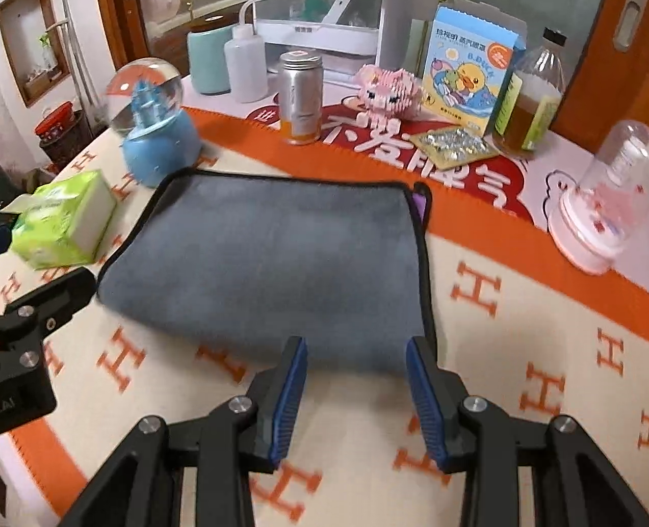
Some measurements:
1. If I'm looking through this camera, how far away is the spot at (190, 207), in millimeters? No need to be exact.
306 millimetres.
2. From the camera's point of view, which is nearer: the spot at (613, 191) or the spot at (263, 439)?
The spot at (263, 439).
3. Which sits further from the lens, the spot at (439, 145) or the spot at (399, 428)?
The spot at (439, 145).
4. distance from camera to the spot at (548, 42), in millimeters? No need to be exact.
230 millimetres.
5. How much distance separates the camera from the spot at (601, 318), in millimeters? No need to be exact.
232 millimetres.
